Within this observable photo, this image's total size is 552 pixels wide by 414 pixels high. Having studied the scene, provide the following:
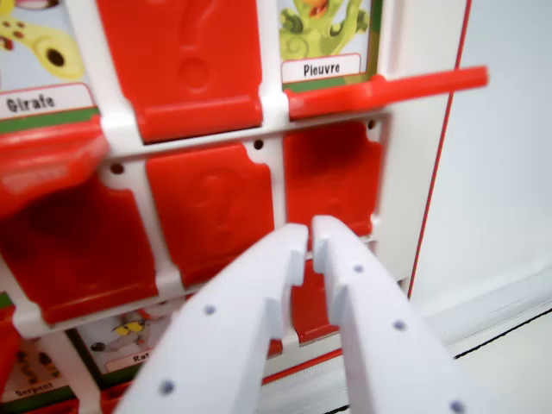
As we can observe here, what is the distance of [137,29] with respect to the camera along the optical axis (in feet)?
0.174

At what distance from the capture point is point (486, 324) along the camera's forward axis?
14.3 cm

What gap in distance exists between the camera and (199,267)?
7.8 cm

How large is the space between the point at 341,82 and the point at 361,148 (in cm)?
1.8

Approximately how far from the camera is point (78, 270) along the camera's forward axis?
68mm

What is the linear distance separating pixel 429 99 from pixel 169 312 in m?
0.092

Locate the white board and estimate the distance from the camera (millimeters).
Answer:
(412, 129), 81 millimeters

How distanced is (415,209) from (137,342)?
0.096 m

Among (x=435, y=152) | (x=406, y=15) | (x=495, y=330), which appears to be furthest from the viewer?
(x=495, y=330)

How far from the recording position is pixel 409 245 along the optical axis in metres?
0.102

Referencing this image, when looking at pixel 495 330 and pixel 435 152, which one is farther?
pixel 495 330

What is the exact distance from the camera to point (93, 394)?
89 mm

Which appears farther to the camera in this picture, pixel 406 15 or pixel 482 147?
pixel 482 147

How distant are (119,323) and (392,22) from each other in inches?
4.21

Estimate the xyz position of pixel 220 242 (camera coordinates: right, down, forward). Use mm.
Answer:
(-15, 12, 77)

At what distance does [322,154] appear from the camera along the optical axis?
0.076 m

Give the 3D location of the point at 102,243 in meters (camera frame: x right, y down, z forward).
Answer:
(-0.039, 0.011, 0.067)

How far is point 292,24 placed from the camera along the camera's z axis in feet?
0.216
